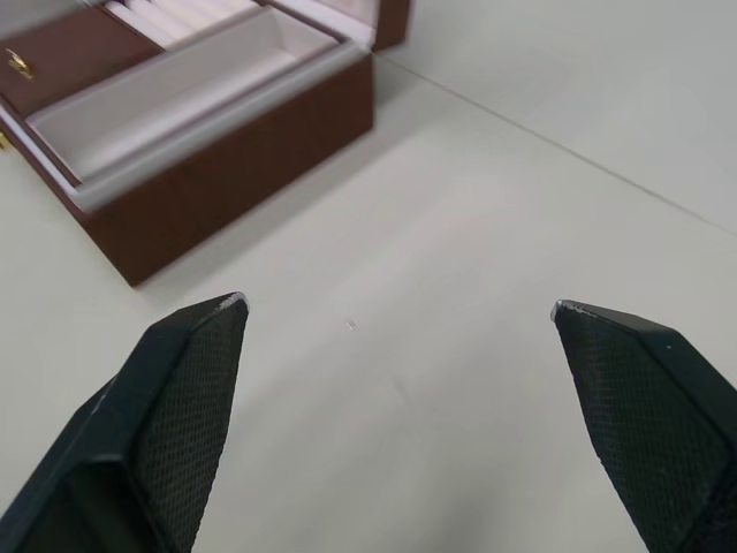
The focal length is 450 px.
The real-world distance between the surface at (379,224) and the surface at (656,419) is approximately 178mm.
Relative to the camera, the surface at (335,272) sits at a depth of 218mm.
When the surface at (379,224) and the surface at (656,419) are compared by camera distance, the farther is the surface at (379,224).
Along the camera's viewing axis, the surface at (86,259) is 227mm out.
